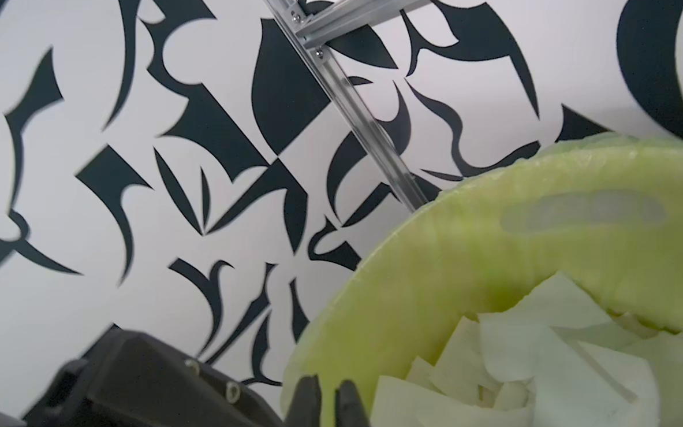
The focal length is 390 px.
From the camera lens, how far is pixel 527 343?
0.269 meters

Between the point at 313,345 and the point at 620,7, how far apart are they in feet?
0.958

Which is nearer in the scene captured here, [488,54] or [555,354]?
[555,354]

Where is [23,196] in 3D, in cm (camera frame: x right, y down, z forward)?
(-39.5, -2.2, 48.0)

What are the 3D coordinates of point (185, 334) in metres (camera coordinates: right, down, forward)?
(-0.237, 0.168, 0.605)

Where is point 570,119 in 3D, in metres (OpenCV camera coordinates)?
(0.210, -0.081, 0.352)

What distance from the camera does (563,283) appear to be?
271 millimetres

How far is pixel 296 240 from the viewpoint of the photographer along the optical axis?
0.653 meters

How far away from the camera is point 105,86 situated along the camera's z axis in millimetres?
489

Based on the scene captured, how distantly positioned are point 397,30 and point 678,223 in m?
0.321

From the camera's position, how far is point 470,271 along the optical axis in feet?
0.927

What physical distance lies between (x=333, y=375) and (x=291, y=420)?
17.5 centimetres

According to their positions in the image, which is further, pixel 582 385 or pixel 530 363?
pixel 530 363

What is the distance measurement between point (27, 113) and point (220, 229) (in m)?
0.274

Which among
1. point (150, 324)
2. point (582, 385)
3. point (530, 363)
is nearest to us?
point (582, 385)

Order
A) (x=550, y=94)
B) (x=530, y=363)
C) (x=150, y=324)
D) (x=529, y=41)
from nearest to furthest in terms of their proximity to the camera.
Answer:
(x=530, y=363)
(x=529, y=41)
(x=550, y=94)
(x=150, y=324)

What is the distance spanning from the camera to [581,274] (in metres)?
0.267

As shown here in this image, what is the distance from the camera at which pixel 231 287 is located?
622 mm

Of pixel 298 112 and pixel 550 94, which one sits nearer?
pixel 550 94

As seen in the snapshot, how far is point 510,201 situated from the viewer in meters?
0.251

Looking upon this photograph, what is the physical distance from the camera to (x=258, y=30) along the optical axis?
0.553 meters

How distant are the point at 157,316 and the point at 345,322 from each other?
0.429 meters

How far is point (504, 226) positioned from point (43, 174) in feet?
1.755
